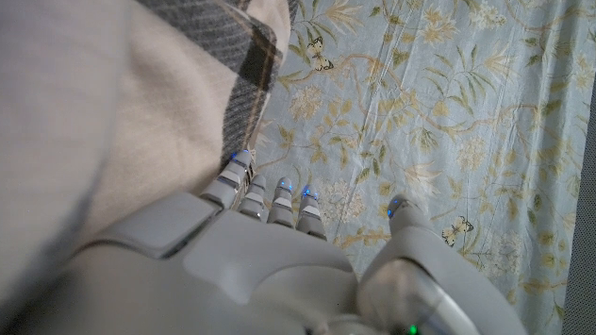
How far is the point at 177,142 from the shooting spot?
0.135m

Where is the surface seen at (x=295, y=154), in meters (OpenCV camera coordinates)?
(-0.005, -0.029, 0.508)

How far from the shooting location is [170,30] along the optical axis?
115 millimetres

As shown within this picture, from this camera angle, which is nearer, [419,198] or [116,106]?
[116,106]

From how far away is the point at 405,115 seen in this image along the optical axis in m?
0.528

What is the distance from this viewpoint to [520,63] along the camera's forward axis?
55.4 cm

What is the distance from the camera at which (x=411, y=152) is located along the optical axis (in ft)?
1.701

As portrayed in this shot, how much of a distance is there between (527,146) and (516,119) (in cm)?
7.0

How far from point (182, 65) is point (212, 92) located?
0.028 m

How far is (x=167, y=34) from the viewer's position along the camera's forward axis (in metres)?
0.114

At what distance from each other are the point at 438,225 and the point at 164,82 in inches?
23.27

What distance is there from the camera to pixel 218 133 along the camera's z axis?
0.548 ft

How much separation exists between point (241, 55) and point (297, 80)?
0.382 metres

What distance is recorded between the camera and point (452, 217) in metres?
0.506

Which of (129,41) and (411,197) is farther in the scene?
(411,197)

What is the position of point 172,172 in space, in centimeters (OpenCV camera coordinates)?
(-7.9, 0.3, 13.4)

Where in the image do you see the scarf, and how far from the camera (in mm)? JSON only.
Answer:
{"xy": [137, 109], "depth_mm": 111}

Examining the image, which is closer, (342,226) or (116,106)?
(116,106)
